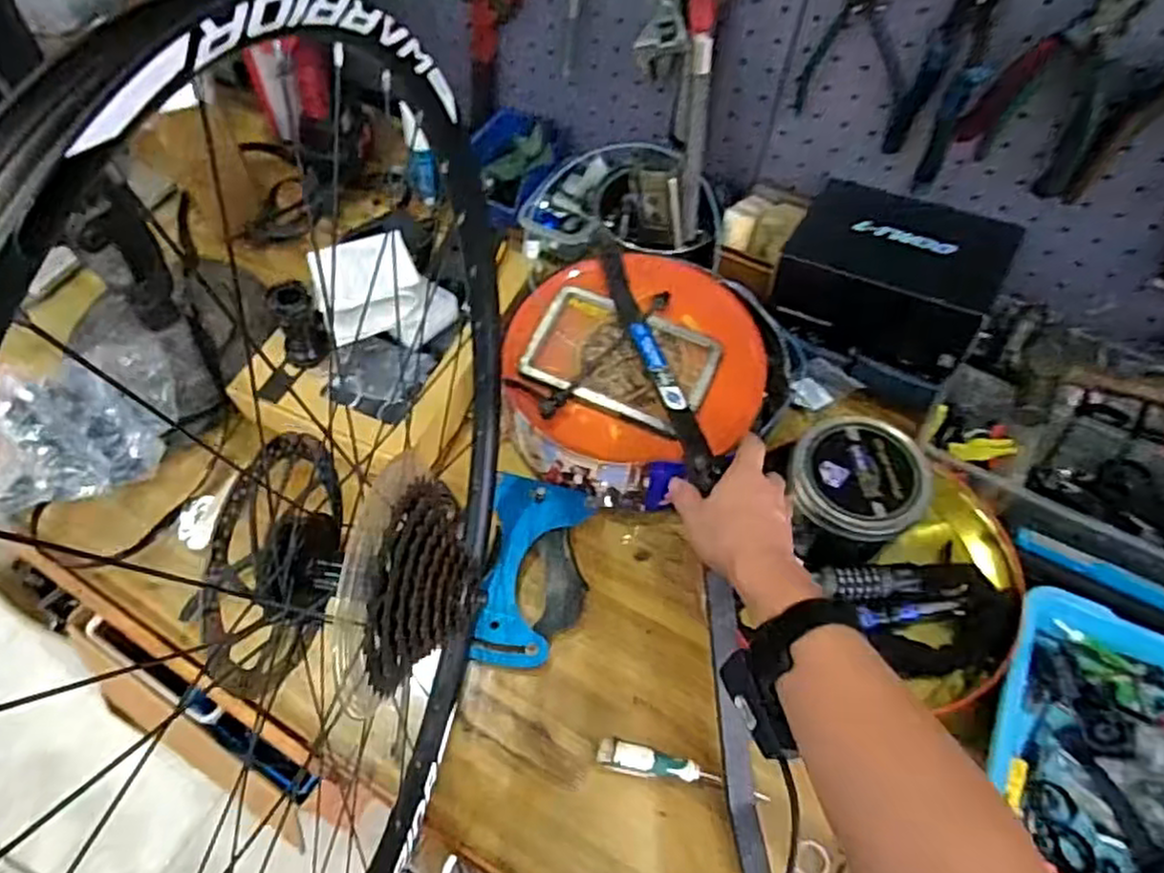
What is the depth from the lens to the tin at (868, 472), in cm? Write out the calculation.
Edge pixels: (786, 478), (932, 478)
Physical size across the line of sight ≈ 13.3 cm
Apparent size = 932 − 786 = 146 px
Focal length ≈ 730 px
Distance from the camera = focal length × physical size ÷ apparent size = 730 × 13.3 ÷ 146 = 66.5 cm
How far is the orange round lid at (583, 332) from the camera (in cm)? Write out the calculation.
Edge pixels: (501, 359), (767, 359)
Physical size across the line of sight ≈ 28.0 cm
Apparent size = 767 − 501 = 266 px
Distance from the camera = focal length × physical size ÷ apparent size = 730 × 28.0 ÷ 266 = 76.8 cm
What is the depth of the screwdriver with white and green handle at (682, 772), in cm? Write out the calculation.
Edge pixels: (597, 749), (768, 799)
Physical size across the line of sight ≈ 15.5 cm
Apparent size = √((768 − 597)² + (799 − 749)²) = 178 px
Distance from the camera = focal length × physical size ÷ apparent size = 730 × 15.5 ÷ 178 = 63.6 cm
